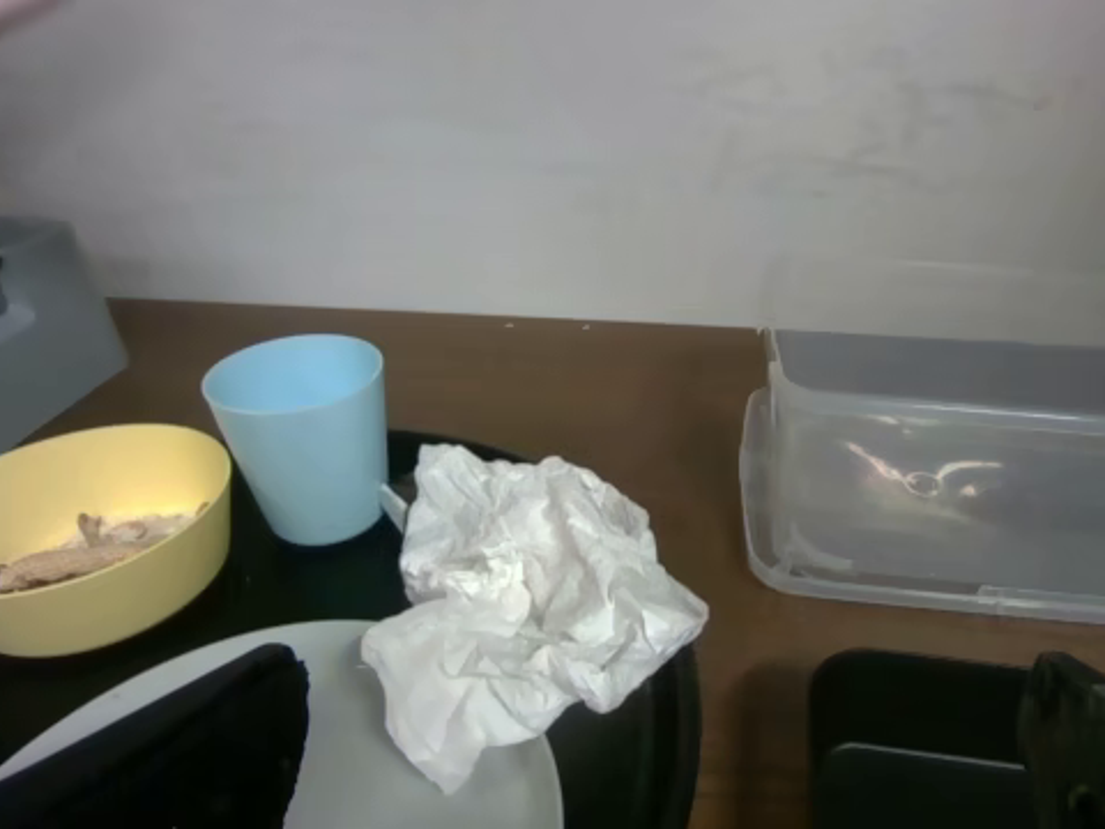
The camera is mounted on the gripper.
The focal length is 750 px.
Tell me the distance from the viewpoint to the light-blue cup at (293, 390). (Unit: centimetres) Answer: 37.3 centimetres
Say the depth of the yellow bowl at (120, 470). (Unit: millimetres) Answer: 363 millimetres
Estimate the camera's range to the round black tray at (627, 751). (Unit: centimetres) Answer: 26.5 centimetres
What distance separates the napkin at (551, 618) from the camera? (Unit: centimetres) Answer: 27.0 centimetres
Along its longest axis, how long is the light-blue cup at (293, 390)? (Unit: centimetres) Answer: 10.2 centimetres
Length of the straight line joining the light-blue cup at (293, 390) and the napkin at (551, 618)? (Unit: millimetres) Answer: 197 millimetres
